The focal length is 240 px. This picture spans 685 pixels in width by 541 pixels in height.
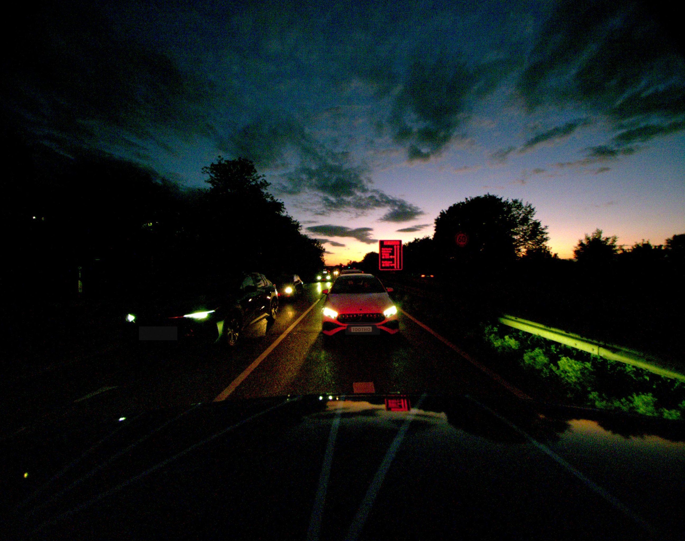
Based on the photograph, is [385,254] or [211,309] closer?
[211,309]

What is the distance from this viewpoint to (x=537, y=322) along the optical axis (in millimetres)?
4350

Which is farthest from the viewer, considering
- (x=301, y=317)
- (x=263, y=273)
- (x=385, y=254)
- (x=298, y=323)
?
(x=263, y=273)

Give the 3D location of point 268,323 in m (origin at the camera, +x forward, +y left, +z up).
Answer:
(7.47, 2.34, -1.55)

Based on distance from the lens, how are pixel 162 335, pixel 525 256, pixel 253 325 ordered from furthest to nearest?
pixel 525 256, pixel 253 325, pixel 162 335

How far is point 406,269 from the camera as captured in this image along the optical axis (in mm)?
73374

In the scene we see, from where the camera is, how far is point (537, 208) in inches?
1156

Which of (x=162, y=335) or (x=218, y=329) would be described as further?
(x=218, y=329)

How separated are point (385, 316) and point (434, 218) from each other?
39.1 metres

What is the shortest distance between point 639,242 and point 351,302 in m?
74.0

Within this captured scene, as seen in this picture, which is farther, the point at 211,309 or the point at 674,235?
the point at 674,235

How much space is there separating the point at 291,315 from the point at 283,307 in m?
2.48

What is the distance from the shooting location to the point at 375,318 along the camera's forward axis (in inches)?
196

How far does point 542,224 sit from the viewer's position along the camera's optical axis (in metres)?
28.4

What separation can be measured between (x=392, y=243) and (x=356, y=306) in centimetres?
2163

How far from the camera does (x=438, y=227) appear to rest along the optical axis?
39.2 m

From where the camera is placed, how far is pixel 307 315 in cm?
927

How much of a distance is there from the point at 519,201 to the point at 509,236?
5370mm

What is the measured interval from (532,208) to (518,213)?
1475 millimetres

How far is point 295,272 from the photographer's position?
6388 cm

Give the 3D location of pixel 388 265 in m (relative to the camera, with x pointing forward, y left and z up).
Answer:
(26.26, -4.92, 0.79)

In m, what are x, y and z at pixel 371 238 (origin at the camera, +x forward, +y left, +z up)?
(26.27, -3.07, 3.78)

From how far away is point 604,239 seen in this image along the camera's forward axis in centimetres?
2753
